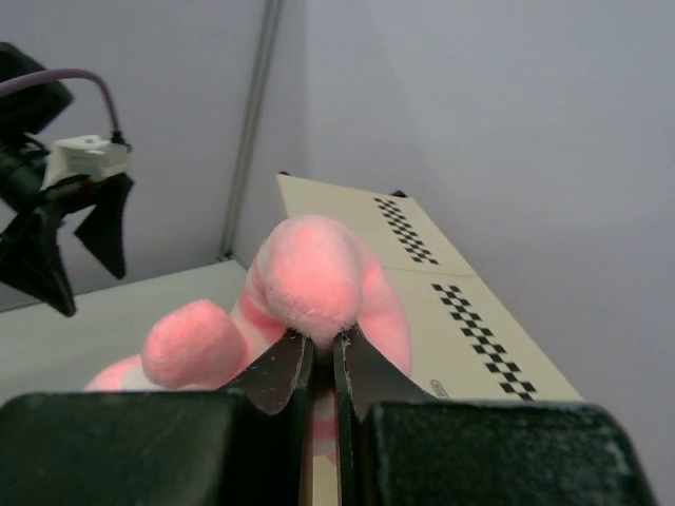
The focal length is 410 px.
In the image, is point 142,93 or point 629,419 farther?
point 142,93

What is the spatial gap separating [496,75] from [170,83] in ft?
2.108

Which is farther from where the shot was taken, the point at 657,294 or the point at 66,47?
the point at 66,47

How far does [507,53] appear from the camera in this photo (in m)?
0.626

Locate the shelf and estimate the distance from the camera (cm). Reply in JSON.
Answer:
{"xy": [448, 300], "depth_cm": 46.8}

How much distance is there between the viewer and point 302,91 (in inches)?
36.37

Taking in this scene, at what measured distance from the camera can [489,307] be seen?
18.97 inches

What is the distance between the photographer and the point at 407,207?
681mm

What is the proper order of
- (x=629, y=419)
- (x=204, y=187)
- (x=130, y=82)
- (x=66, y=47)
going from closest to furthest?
(x=629, y=419) < (x=66, y=47) < (x=130, y=82) < (x=204, y=187)

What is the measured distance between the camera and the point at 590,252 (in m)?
0.602

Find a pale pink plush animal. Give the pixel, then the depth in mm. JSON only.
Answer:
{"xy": [313, 269], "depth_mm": 119}

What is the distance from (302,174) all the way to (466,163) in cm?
40.6

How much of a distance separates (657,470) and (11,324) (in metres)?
1.115

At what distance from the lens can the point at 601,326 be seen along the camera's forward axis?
60.9 cm

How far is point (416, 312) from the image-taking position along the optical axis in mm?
429

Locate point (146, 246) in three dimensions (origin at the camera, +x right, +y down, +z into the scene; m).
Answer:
(-0.483, -0.026, 1.038)

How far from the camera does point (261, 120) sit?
3.389ft

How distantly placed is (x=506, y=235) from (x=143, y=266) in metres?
0.871

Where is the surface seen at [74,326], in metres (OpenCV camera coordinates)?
(-0.526, 0.139, 0.817)
